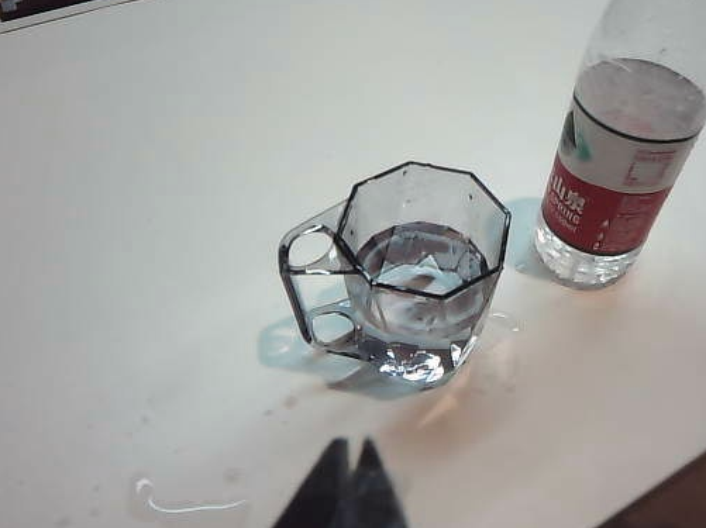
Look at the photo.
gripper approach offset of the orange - orange not found
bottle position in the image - (643, 96)
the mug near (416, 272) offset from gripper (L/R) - right by 0.8 cm
